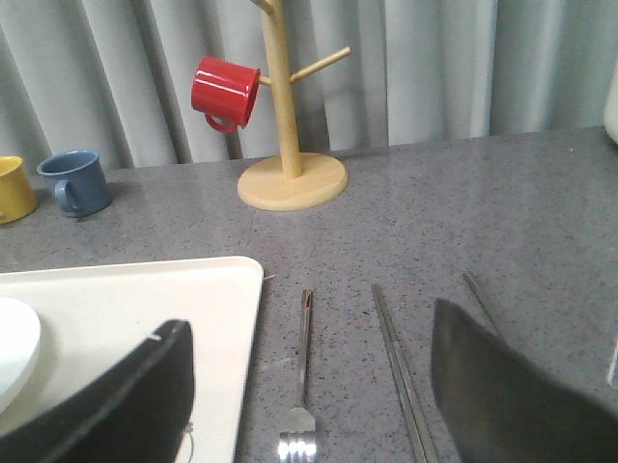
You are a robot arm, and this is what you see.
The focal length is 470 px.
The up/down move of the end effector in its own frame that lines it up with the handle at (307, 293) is 0.15 meters down.
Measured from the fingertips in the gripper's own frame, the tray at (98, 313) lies 0.20 meters to the left, 0.17 meters down and 0.29 meters forward.
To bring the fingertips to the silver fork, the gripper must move 0.01 meters to the left, 0.18 meters down and 0.15 meters forward.
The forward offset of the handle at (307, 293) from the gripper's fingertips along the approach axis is 0.29 meters.
